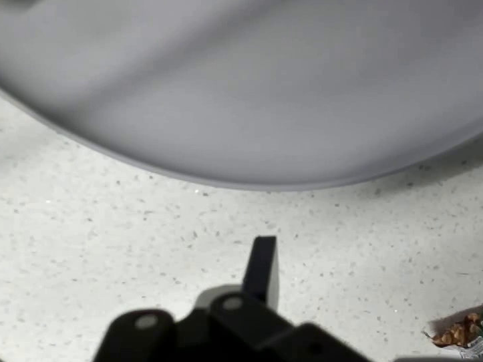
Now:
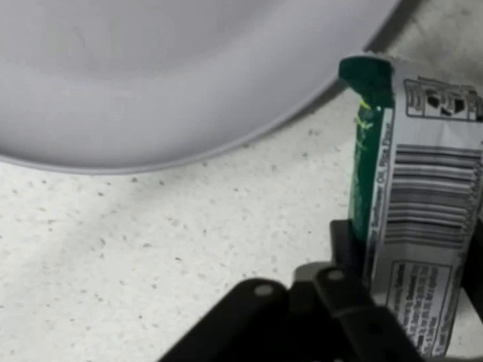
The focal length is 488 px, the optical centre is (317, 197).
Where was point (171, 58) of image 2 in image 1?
[315, 89]
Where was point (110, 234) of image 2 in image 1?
[204, 229]
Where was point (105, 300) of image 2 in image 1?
[182, 284]
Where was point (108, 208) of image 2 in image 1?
[209, 207]
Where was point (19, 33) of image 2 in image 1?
[168, 44]
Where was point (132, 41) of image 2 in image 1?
[282, 68]
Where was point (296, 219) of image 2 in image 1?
[384, 235]
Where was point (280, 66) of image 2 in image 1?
[420, 114]
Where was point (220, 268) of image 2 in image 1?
[301, 267]
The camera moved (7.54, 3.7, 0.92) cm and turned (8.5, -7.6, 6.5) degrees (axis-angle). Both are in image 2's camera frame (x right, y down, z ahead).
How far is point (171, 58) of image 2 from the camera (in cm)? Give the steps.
In image 1: (315, 89)
Lens distortion: small
Without the rotation = (315, 89) rotated by (-8.5, 7.6, -6.5) degrees = (371, 160)
Parallax in x = 371 - 171 = 200 px
Pixels from centre = 371 - 317 = 54 px
Depth = (focal length × move right - pixels from centre × move ahead) / parallax = (488 × 7.54 - 54 × 0.92) / 200 = (3679.52 - 49.68) / 200 = 3629.84 / 200 = 18.1 cm
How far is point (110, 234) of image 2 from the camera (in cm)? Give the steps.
In image 1: (204, 229)
Lens distortion: small
Without the rotation = (204, 229) rotated by (-8.5, 7.6, -6.5) degrees = (277, 311)
Parallax in x = 277 - 110 = 167 px
Pixels from centre = 277 - 317 = -40 px
Depth = (focal length × move right - pixels from centre × move ahead) / parallax = (488 × 7.54 - (-40) × 0.92) / 167 = (3679.52 - (-36.8)) / 167 = 3716.32 / 167 = 22.3 cm
